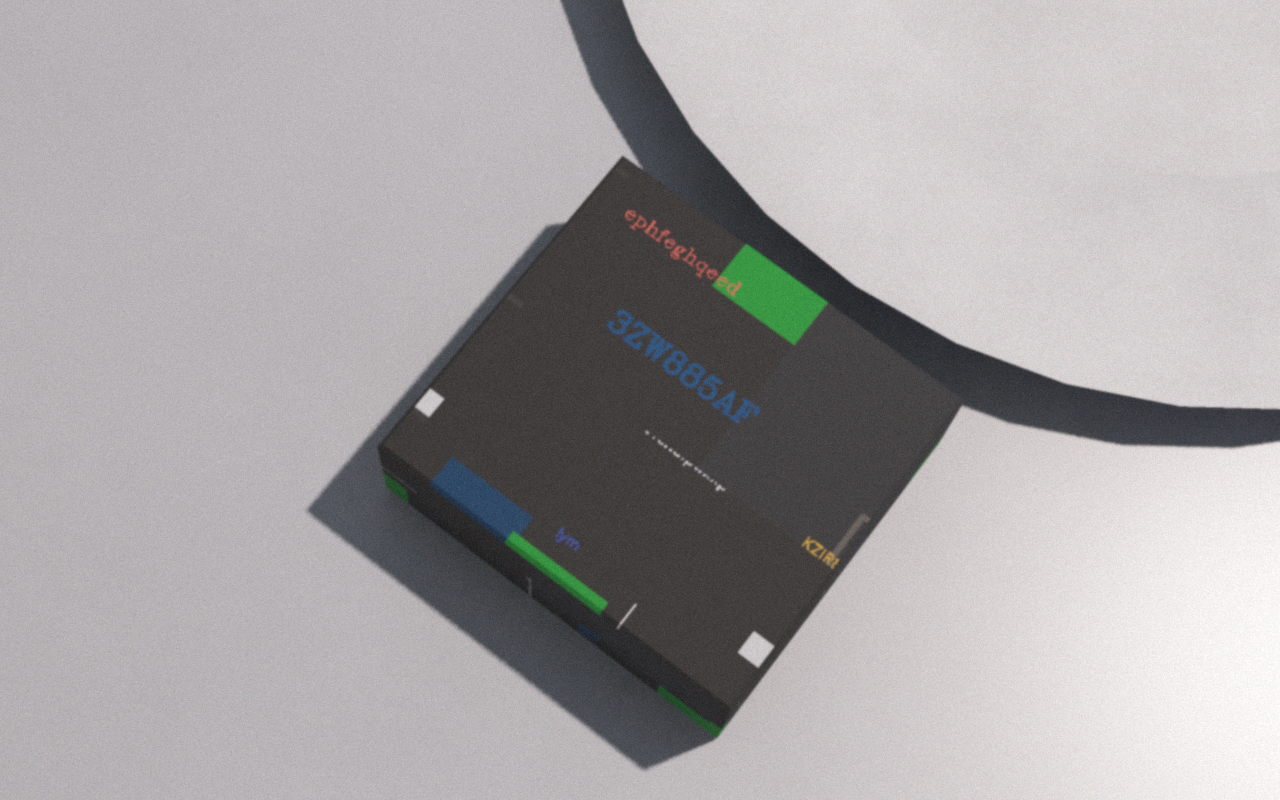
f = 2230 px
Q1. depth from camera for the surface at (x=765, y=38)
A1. 43.5 cm

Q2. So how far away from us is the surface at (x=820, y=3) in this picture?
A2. 44.2 cm

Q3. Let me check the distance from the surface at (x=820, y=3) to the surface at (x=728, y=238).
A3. 6.5 cm

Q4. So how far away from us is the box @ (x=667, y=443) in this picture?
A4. 39.2 cm

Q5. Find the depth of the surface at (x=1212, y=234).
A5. 43.1 cm

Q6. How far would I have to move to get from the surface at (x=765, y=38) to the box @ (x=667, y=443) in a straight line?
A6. 9.1 cm

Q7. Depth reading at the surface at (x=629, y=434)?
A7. 39.3 cm

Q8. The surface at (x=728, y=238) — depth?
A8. 40.5 cm

